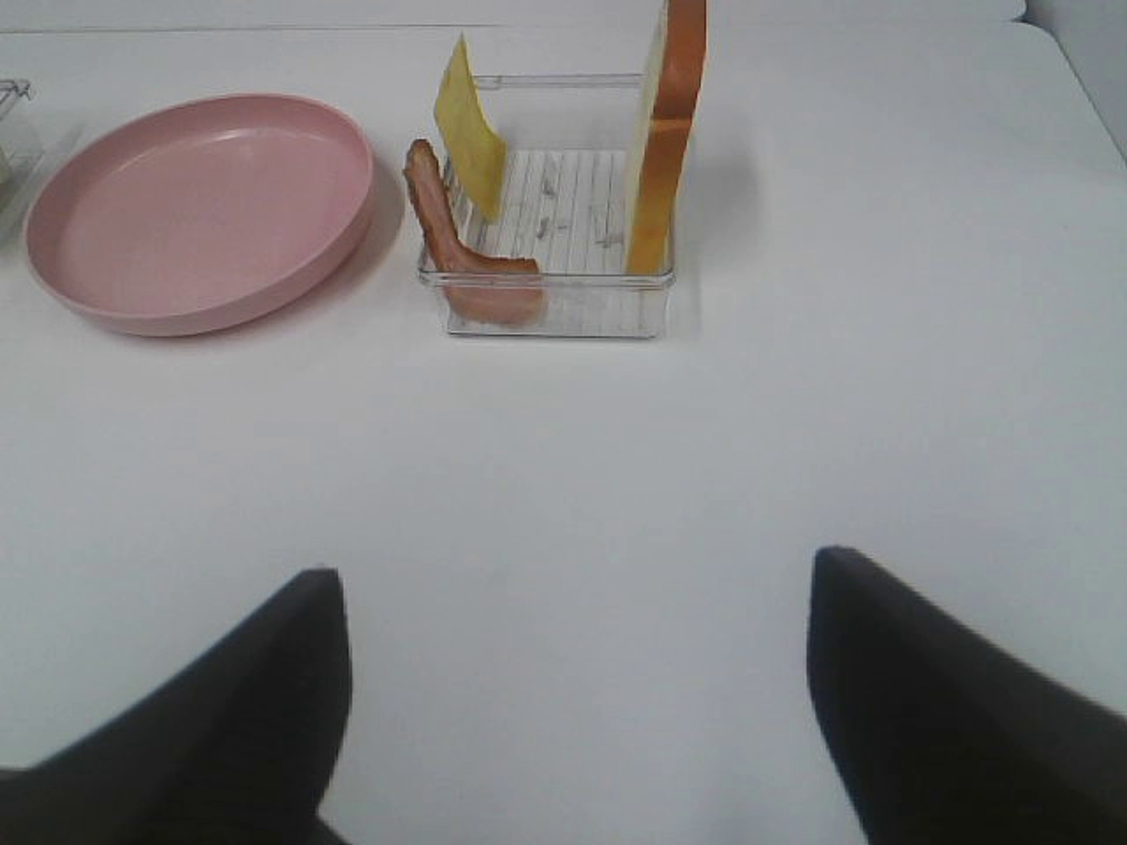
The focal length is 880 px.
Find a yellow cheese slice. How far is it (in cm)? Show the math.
Position in the image: (476, 148)
Opposite edges: (446, 69), (499, 209)
Span in pixels = √((499 − 446)² + (209 − 69)²) = 150 px
Physical span ≈ 9.0 cm
Distance = focal length × physical span ÷ span in pixels = 880 × 9.0 ÷ 150 = 52.8 cm
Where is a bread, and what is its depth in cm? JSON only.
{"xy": [675, 66], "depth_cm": 41.0}
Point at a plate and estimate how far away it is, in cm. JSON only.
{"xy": [201, 215], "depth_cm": 55.2}
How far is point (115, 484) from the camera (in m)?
0.43
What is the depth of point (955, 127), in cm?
57.8
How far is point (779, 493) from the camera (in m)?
0.41
